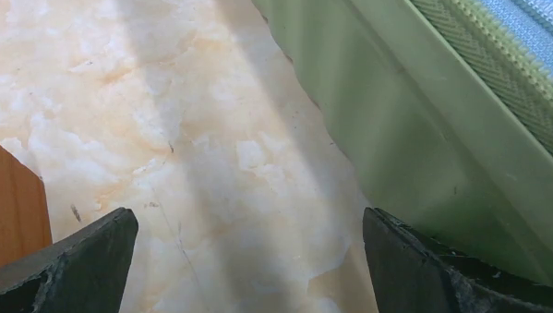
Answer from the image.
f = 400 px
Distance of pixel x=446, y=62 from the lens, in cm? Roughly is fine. 9 cm.
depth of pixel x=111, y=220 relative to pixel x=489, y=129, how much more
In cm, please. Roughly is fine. 4 cm.
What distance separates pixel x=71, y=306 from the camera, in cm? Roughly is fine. 9 cm.
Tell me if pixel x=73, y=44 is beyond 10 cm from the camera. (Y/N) Y.
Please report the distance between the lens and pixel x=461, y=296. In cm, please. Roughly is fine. 8 cm.
